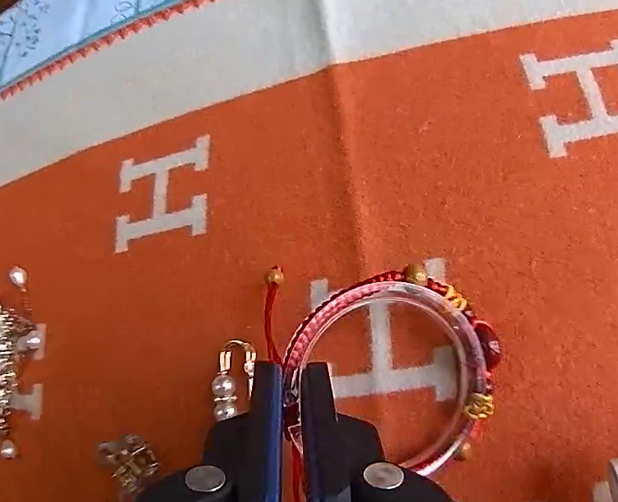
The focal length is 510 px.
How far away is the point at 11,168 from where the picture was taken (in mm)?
251

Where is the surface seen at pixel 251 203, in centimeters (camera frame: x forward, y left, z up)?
(18.7, 2.1, 1.8)

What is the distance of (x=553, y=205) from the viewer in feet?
0.49

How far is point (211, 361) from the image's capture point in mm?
173

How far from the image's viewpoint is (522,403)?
0.14 meters

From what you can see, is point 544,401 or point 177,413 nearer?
point 544,401

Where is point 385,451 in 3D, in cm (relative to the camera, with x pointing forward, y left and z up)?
(14.4, -2.4, -6.1)

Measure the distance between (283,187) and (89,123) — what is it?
0.401ft

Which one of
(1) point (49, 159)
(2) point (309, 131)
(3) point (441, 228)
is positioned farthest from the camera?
(1) point (49, 159)

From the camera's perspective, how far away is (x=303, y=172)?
183mm

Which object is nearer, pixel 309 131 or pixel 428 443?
pixel 428 443

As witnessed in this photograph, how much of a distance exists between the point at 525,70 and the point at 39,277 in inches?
9.01

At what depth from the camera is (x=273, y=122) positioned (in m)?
0.20

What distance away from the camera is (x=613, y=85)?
152 millimetres

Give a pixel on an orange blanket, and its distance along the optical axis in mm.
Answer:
[551,219], 148 mm

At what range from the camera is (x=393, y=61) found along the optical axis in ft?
0.61

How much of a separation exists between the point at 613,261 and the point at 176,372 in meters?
0.15

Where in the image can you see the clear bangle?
(387, 375)

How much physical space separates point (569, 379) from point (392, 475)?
0.08 meters
